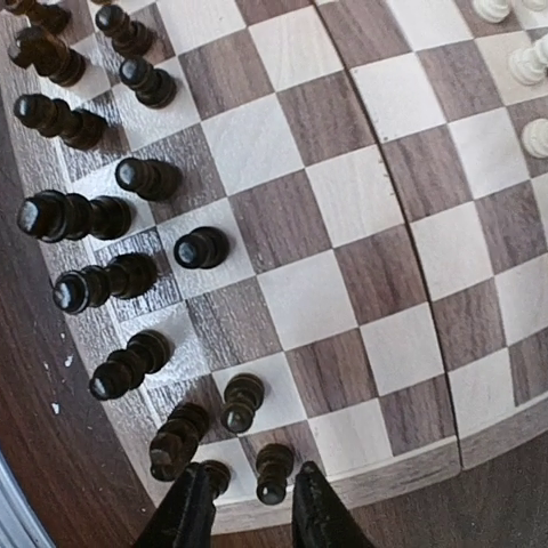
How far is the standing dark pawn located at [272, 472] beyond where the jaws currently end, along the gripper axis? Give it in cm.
2.9 cm.

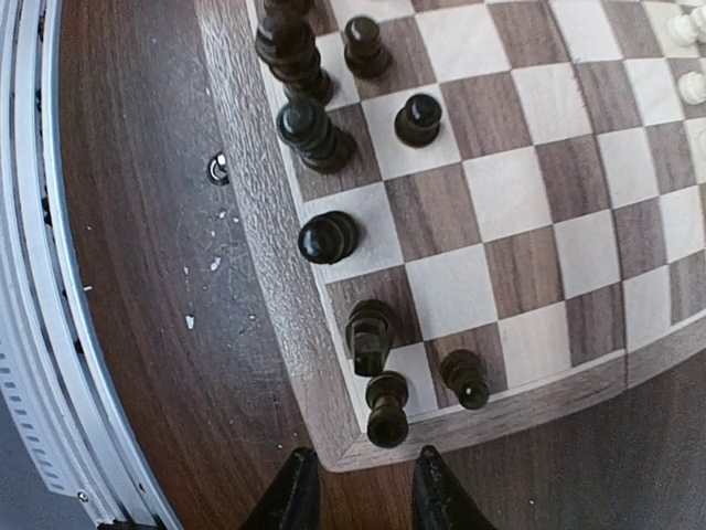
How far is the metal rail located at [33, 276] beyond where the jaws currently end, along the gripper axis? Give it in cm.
8.9 cm.

